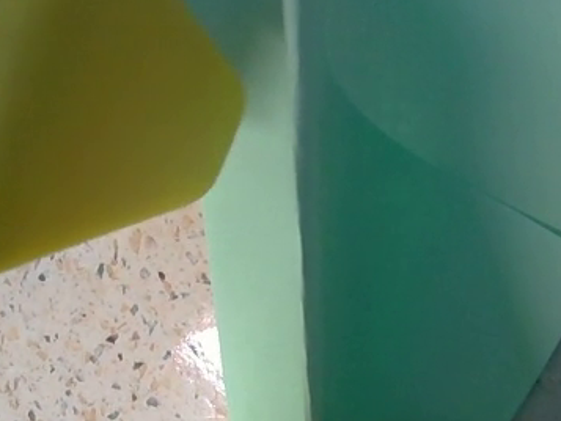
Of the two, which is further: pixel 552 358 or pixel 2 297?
pixel 2 297

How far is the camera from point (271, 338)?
0.115 meters

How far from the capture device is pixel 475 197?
97mm

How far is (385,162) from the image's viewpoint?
10.5 cm

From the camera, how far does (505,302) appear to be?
9.3 centimetres

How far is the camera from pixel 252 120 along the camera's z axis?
0.394 ft

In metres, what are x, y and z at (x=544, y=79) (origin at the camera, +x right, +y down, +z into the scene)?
(0.040, -0.020, 0.093)

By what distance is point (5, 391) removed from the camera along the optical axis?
0.495 ft

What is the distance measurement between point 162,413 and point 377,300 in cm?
5.4

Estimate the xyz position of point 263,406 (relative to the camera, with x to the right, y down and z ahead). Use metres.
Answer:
(-0.003, 0.037, 0.114)

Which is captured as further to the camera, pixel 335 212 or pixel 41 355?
pixel 41 355

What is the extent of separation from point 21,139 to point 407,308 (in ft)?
0.234

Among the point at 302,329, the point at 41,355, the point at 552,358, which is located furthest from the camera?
the point at 41,355

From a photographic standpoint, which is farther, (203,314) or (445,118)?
(203,314)

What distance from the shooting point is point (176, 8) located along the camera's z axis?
0.186 ft

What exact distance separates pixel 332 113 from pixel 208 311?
0.046m

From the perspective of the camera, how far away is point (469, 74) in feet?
0.323

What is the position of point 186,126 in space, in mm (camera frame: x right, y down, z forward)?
(-10, -9, 66)

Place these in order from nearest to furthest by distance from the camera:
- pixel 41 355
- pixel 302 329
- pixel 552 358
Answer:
pixel 552 358, pixel 302 329, pixel 41 355

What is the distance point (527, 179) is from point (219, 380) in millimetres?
68

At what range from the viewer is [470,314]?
96mm

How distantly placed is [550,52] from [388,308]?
0.048 metres

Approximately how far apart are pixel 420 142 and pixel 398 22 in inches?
0.84
